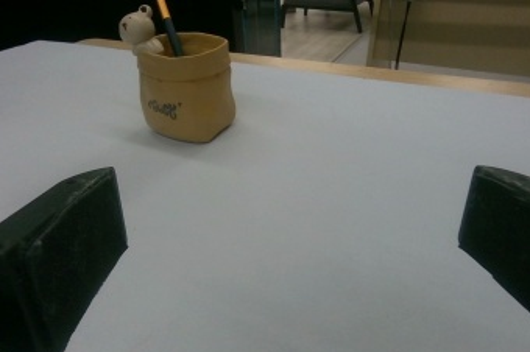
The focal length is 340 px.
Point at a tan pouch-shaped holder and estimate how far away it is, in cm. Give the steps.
Pixel: (189, 105)
Edges: (140, 92), (230, 84)
Size in the image = sqrt((230 - 140)**2 + (92 - 84)**2) = 90 px
Physical size ~ 7.9 cm
Depth = focal length * physical size / size in the image = 340 * 7.9 / 90 = 29.8 cm
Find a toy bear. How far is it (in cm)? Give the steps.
Pixel: (136, 25)
Edges: (122, 37), (153, 28)
Size in the image = sqrt((153 - 122)**2 + (37 - 28)**2) = 32 px
Physical size ~ 2.5 cm
Depth = focal length * physical size / size in the image = 340 * 2.5 / 32 = 26.6 cm
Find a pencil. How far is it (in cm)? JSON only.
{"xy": [175, 42], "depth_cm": 30.1}
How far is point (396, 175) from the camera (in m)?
0.251
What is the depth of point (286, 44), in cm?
291.0
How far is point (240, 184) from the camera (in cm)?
25.2
